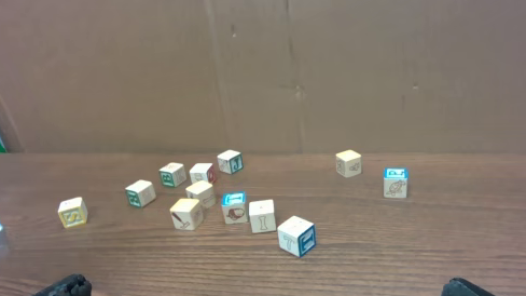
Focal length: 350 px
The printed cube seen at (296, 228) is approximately 5 cm in width.
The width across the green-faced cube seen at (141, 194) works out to 4 cm.
